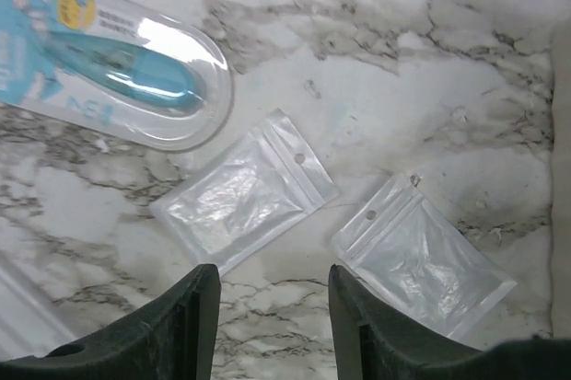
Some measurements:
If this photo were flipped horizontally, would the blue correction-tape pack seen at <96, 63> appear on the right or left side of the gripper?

right

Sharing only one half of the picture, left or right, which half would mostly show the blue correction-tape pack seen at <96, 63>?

left

